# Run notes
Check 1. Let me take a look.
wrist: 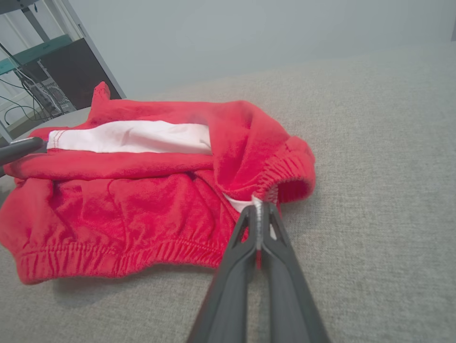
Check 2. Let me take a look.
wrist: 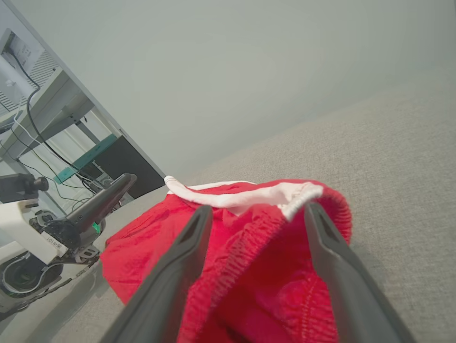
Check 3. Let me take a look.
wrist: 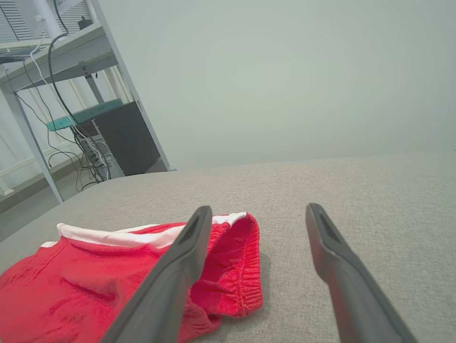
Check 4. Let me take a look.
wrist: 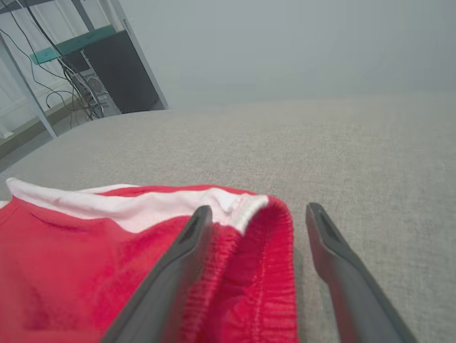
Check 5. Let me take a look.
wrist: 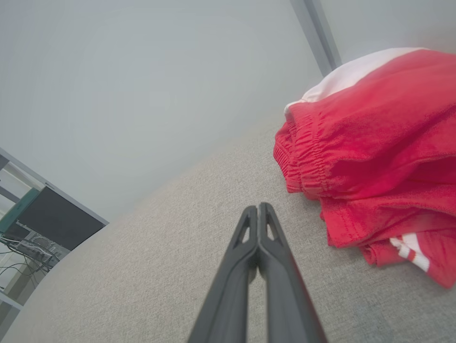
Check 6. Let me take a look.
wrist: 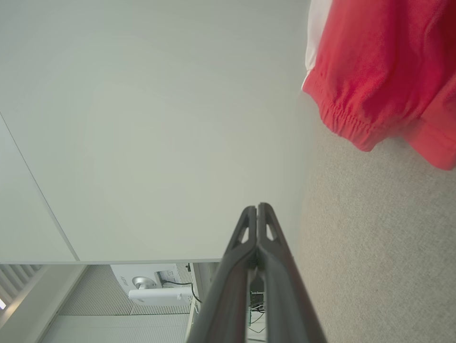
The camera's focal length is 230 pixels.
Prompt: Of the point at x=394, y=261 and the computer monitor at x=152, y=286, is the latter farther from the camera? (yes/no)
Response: Yes

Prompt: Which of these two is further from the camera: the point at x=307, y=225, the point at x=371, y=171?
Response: The point at x=307, y=225

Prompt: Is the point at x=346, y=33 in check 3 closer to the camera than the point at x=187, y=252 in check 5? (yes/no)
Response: No

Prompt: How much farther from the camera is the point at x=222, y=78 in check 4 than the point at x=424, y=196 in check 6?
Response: 54.1 cm

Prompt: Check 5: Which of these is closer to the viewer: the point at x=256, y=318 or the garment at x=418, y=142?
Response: The garment at x=418, y=142

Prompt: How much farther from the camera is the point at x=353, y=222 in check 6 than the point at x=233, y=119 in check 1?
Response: 8.4 cm

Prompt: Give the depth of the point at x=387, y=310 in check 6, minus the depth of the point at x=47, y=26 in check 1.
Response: -136.6 cm

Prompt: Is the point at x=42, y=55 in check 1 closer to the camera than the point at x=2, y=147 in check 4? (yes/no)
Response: Yes

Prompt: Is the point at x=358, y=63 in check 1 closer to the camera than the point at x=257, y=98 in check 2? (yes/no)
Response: Yes

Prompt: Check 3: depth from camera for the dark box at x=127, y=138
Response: 153.3 cm

